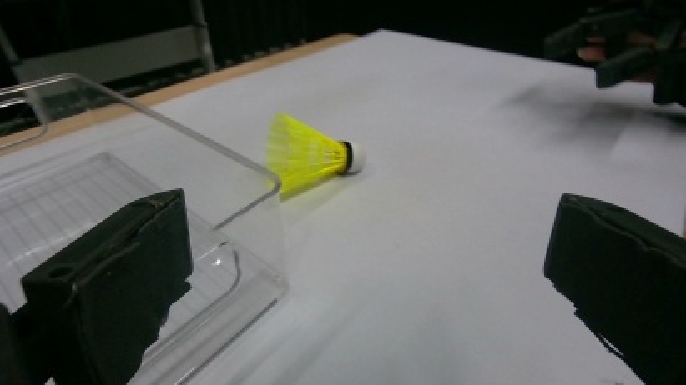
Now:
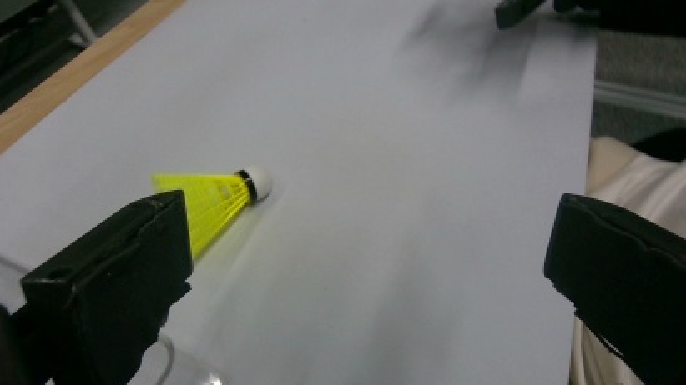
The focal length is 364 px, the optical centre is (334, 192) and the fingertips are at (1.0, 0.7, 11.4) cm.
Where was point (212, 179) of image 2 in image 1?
[323, 138]
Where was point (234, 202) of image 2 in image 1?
[331, 165]
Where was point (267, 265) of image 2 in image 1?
[346, 218]
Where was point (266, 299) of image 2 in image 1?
[339, 240]
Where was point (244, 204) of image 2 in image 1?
[337, 170]
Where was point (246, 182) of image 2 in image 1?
[347, 151]
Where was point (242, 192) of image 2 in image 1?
[341, 161]
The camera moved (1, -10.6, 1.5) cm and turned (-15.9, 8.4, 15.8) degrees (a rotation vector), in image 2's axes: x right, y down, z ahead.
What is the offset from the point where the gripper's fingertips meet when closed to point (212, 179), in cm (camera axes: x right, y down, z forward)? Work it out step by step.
Match in image 1: (323, 138)
Lens distortion: small
With the camera's turn undone = (323, 138) rotated by (15.9, -8.4, -15.8) degrees = (235, 40)
Shift in y = 40 − 179 = -139 px
Pixels from centre = 40 − 192 = -152 px
Depth = (focal length × move down − pixels from centre × move ahead) / shift = (364 × (-10.6) − (-152) × 1.5) / (-139) = (-3858.4 − (-228)) / (-139) = -3630.4 / (-139) = 26.1 cm
Right of the camera = (x − centre x) × depth / focal length = (212 − 334) × 26.1 / 364 = -8.7 cm
Down from the camera = (y − centre y) × depth / focal length = (179 − 192) × 26.1 / 364 = -0.9 cm
From the fingertips = (right, down, depth) − fingertips = (-8.7, -0.9, 26.1) − (1.0, 0.7, 11.4) = (-9.7, -1.6, 14.7) cm
Between the fingers? no
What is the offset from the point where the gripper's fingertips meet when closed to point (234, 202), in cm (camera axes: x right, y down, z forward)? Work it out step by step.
Match in image 1: (331, 165)
Lens distortion: small
With the camera's turn undone = (331, 165) rotated by (15.9, -8.4, -15.8) degrees = (253, 68)
Shift in y = 68 − 202 = -134 px
Pixels from centre = 68 − 192 = -124 px
Depth = (focal length × move down − pixels from centre × move ahead) / shift = (364 × (-10.6) − (-124) × 1.5) / (-134) = (-3858.4 − (-186)) / (-134) = -3672.4 / (-134) = 27.4 cm
Right of the camera = (x − centre x) × depth / focal length = (234 − 334) × 27.4 / 364 = -7.5 cm
Down from the camera = (y − centre y) × depth / focal length = (202 − 192) × 27.4 / 364 = 0.8 cm
From the fingertips = (right, down, depth) − fingertips = (-7.5, 0.8, 27.4) − (1.0, 0.7, 11.4) = (-8.5, 0.1, 16.0) cm
Between the fingers? no
